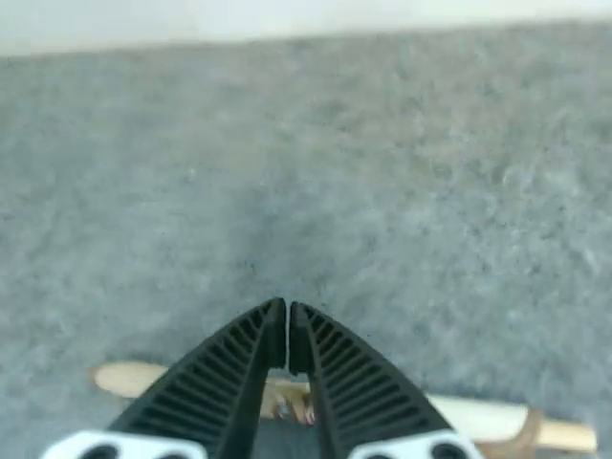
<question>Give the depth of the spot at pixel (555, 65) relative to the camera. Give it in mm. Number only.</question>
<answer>185</answer>
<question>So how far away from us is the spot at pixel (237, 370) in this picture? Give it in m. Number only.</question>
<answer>0.100</answer>
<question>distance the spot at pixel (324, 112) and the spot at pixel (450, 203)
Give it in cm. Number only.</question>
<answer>8.3</answer>
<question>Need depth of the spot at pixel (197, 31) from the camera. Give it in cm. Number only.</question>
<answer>29.0</answer>
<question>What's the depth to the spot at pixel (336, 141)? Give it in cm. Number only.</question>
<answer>19.2</answer>
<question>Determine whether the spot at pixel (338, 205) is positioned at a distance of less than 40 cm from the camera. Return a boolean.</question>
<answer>True</answer>
